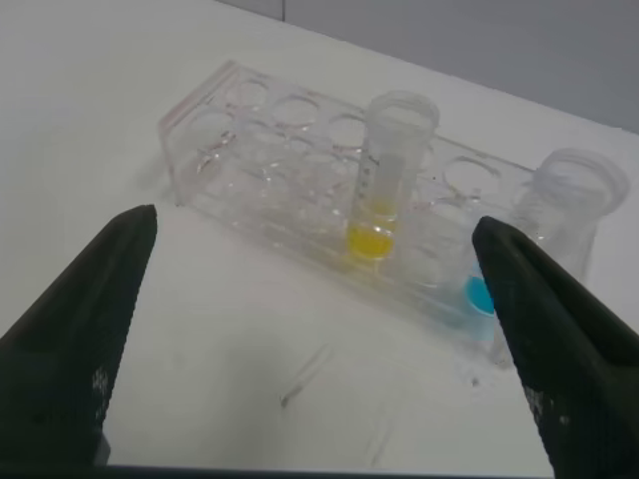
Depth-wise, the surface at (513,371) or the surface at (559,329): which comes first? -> The nearer one is the surface at (559,329).
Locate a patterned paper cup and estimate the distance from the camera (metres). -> I can't see the patterned paper cup here.
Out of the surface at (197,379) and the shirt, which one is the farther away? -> No shirt in view, so I can't say.
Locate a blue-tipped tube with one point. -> (561,233)
